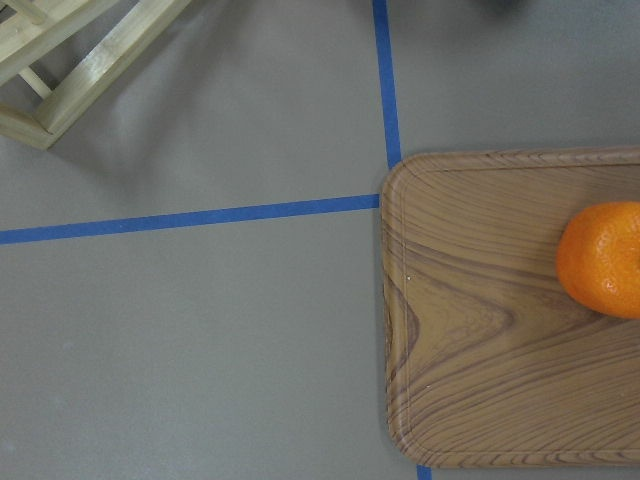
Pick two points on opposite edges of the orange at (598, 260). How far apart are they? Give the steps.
True size ~ 6.5 cm
Endpoints: (598, 204), (598, 311)
Size in the image = 311 - 204 = 107 px
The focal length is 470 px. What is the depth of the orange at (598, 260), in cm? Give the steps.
Depth = focal length * true size / size in the image = 470 * 6.5 / 107 = 28.6 cm
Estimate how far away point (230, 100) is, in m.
0.34
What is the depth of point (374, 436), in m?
0.33
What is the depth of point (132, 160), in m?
0.34
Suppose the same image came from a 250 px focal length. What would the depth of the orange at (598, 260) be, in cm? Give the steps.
Depth = focal length * true size / size in the image = 250 * 6.5 / 107 = 15.2 cm
